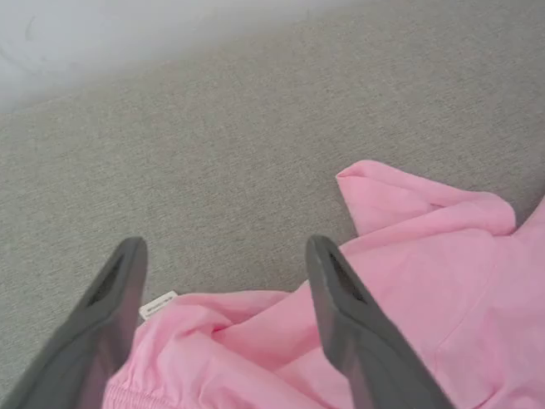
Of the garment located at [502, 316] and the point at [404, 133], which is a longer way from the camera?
The point at [404, 133]
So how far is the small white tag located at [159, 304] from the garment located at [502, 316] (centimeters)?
21.5cm
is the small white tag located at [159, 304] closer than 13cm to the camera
No
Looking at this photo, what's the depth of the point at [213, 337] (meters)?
0.241m
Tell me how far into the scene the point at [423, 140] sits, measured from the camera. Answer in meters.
0.337m
